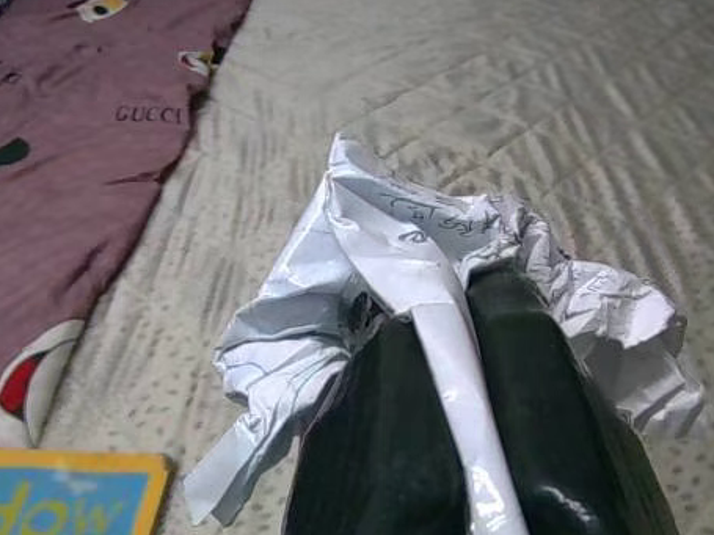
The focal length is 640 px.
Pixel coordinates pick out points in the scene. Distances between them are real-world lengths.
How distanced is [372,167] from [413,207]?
1.2cm

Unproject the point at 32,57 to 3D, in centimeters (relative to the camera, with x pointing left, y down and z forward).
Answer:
(48.6, -31.6, 99.3)

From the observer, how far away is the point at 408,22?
1035 mm

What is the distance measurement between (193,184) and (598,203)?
1.505 ft

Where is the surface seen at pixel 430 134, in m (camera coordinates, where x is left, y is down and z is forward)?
(-0.092, -0.165, 0.793)

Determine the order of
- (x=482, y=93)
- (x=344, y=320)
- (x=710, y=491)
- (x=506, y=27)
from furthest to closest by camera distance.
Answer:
(x=506, y=27)
(x=482, y=93)
(x=710, y=491)
(x=344, y=320)

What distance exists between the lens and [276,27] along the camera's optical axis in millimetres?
1065

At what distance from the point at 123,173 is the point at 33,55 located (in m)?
0.375

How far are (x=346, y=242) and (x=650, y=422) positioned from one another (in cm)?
5.8

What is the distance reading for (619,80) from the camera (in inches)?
33.44

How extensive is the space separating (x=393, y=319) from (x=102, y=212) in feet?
2.289

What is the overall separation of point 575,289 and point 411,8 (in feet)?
3.505

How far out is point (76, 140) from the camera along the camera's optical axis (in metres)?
0.825

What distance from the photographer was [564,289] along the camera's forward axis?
0.343ft

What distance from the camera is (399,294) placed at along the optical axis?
79mm

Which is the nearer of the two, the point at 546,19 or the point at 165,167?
the point at 165,167

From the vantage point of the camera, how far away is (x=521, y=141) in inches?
29.92

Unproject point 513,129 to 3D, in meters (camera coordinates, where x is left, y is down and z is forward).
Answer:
(-0.194, -0.170, 0.781)

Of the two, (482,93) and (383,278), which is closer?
(383,278)

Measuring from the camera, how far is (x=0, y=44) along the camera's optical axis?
3.376 feet

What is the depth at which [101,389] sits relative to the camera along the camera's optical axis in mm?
555

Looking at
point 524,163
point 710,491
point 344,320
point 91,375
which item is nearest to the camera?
point 344,320
